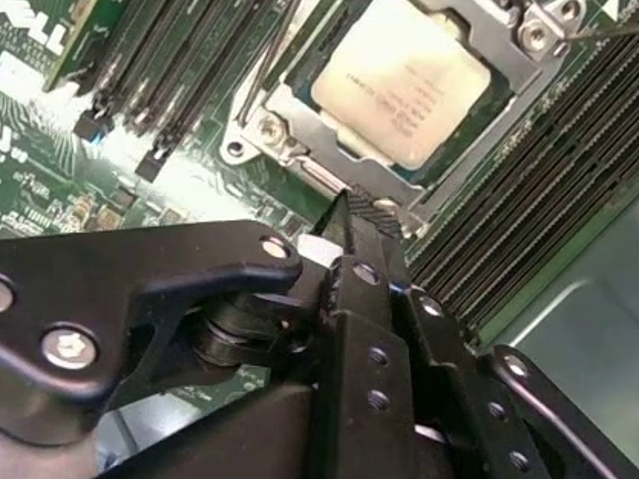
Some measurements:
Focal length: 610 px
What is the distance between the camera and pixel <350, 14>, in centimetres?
Pixel <350, 14> has a depth from the camera of 18.0 cm.

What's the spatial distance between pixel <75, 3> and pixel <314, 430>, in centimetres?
distance from pixel <75, 3> to pixel <314, 430> is roughly 15.7 cm

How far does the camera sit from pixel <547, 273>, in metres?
From where the picture was taken, pixel <547, 273> is about 0.220 m away.

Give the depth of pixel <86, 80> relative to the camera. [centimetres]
The distance from the camera to pixel <86, 80> is 17.9 cm.

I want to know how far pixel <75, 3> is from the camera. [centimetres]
Looking through the camera, pixel <75, 3> is about 18.1 cm away.

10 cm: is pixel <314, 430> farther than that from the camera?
no

